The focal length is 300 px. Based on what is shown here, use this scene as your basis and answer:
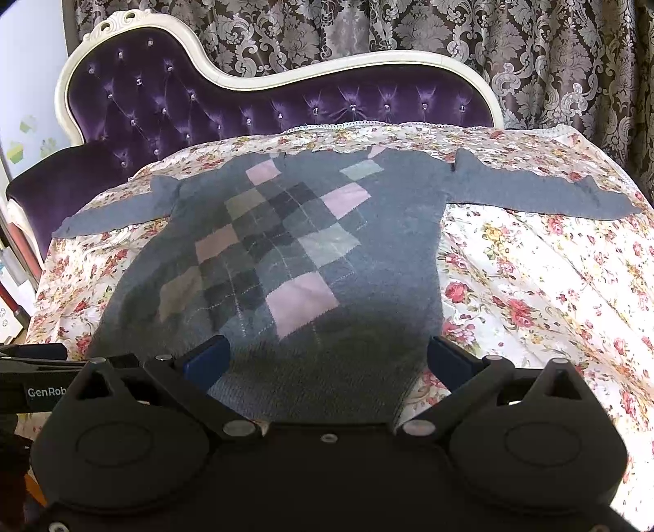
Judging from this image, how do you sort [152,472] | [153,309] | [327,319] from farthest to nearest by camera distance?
[153,309] → [327,319] → [152,472]

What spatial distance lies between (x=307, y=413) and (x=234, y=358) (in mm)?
73

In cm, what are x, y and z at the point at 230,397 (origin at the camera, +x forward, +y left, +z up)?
(18.8, 6.9, -8.9)

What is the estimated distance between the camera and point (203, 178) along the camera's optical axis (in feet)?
1.65

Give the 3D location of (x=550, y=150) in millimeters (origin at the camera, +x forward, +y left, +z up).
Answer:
(510, -489, 262)

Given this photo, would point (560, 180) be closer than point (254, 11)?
Yes

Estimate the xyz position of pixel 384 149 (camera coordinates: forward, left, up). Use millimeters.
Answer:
(517, -96, 216)

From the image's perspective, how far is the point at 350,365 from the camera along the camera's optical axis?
194 mm

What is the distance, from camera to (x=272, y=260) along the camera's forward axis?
0.988ft

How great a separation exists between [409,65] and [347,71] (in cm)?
16.1

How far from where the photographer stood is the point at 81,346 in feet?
0.76

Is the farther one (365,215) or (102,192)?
(102,192)

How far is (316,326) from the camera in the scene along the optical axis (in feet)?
0.74

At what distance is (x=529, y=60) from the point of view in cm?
53.2

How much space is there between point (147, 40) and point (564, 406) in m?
1.06

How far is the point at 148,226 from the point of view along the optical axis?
0.43 meters

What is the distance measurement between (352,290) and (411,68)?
66.6cm

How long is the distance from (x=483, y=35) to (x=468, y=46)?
5.9 cm

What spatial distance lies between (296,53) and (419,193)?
1.980 feet

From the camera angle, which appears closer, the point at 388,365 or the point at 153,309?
the point at 388,365

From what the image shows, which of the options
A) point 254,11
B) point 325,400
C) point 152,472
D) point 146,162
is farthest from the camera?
point 146,162

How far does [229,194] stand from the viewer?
45.0 centimetres

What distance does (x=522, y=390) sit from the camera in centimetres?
7.4
